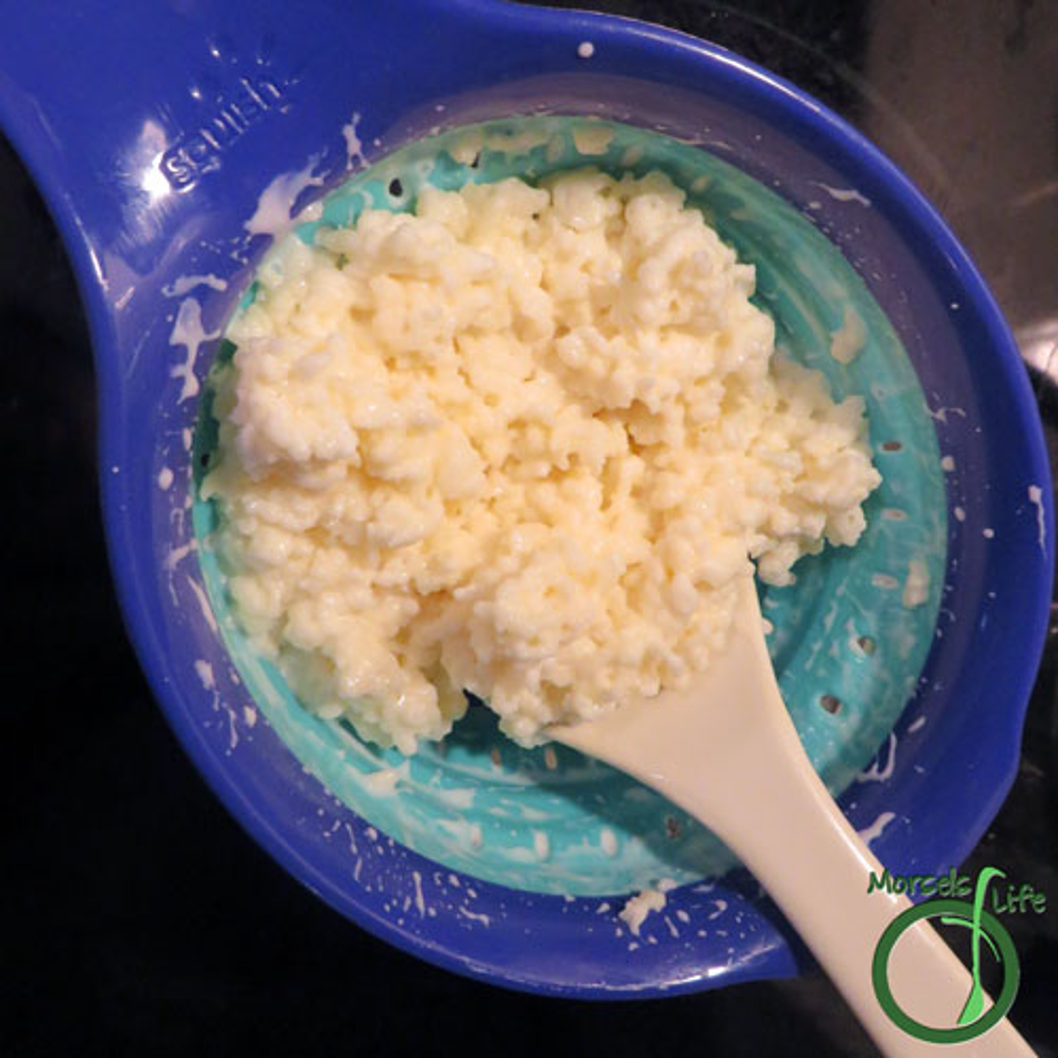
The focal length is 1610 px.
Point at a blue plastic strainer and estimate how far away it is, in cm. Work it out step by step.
Location: (811, 618)
Edge pixels: (538, 891), (779, 199)
Size in pixels = sqrt((779 - 538)**2 + (891 - 199)**2) = 733 px
Actual size ~ 14.5 cm
Distance from the camera = focal length * actual size / size in pixels = 1610 * 14.5 / 733 = 31.8 cm
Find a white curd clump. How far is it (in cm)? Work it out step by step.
Location: (515, 455)
Edge pixels: (223, 525), (858, 398)
Size in pixels = sqrt((858 - 223)**2 + (525 - 398)**2) = 648 px
Actual size ~ 11.6 cm
Distance from the camera = focal length * actual size / size in pixels = 1610 * 11.6 / 648 = 28.8 cm
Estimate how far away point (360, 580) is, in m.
0.29
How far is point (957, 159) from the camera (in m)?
0.34
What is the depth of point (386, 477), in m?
0.28
